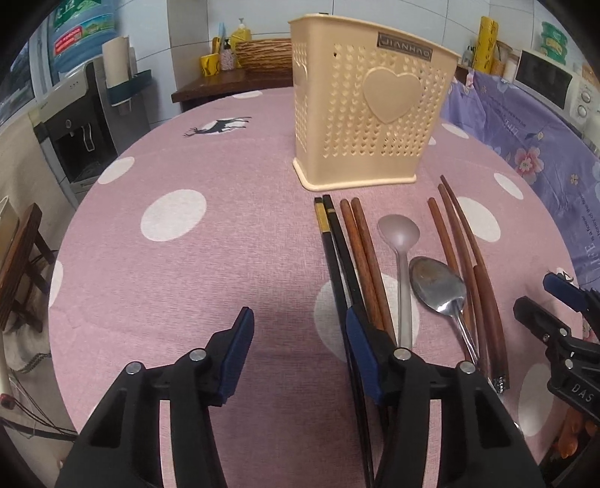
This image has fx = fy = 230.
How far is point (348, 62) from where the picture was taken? 114 mm.
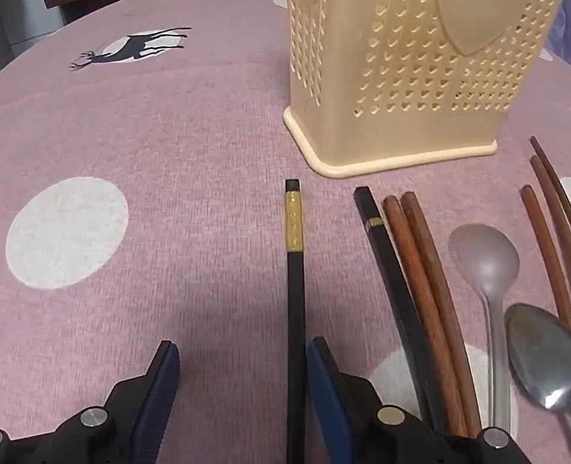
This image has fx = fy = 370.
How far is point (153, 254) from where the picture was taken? 148 mm.
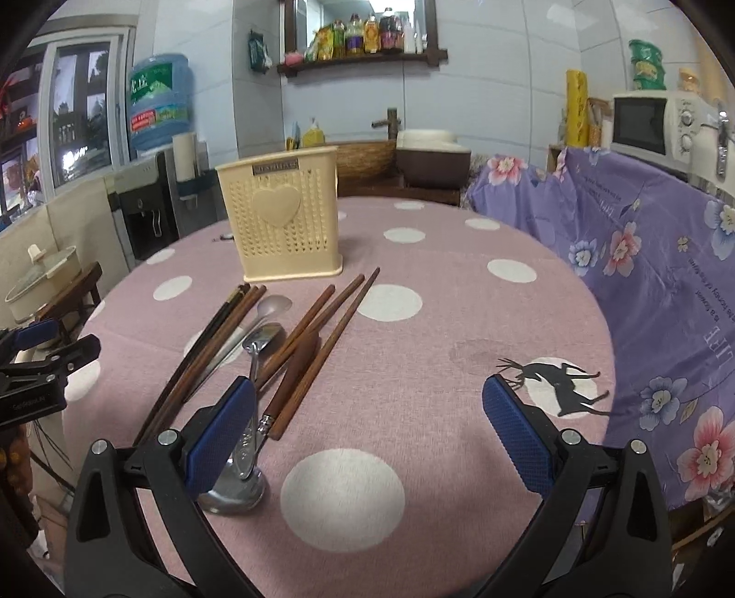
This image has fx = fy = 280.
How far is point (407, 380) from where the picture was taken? 207 mm.
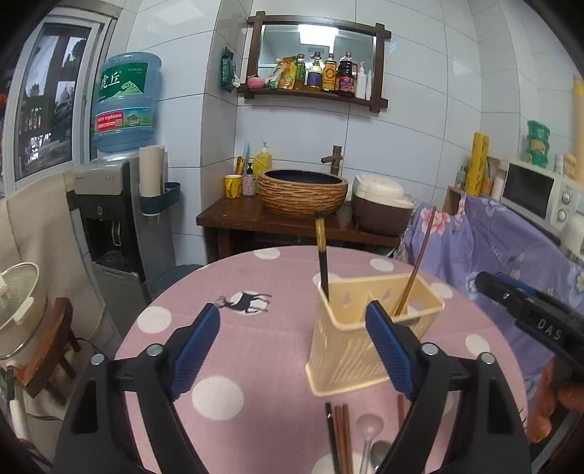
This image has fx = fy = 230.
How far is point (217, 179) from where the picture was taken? 965 mm.
